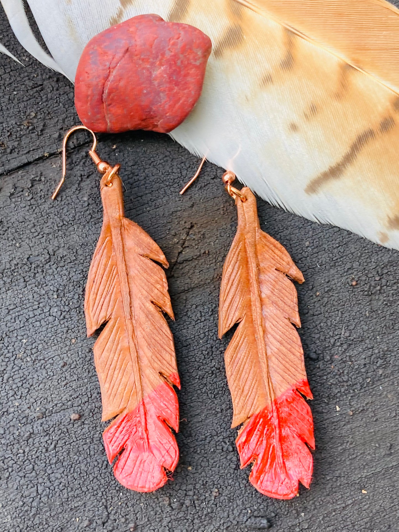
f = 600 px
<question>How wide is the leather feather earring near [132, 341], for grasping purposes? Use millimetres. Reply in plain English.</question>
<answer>In reality, the leather feather earring near [132, 341] is 15 millimeters wide.</answer>
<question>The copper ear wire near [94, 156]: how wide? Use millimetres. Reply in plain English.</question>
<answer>A grasp on the copper ear wire near [94, 156] requires a jaw opening of about 12 millimeters.</answer>
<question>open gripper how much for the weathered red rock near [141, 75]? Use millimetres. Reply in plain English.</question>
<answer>Side to side, the width of the weathered red rock near [141, 75] is about 30 millimeters.</answer>
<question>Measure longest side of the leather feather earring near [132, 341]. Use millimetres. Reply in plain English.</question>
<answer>Physically, the leather feather earring near [132, 341] is about 74 millimeters in length.</answer>
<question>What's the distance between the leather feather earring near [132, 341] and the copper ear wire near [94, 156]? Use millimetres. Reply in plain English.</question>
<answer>distance from the leather feather earring near [132, 341] to the copper ear wire near [94, 156] is roughly 39 millimeters</answer>
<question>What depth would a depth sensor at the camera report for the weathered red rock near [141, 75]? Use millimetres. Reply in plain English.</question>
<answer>Measured from the camera, the weathered red rock near [141, 75] is 119 millimeters away.</answer>
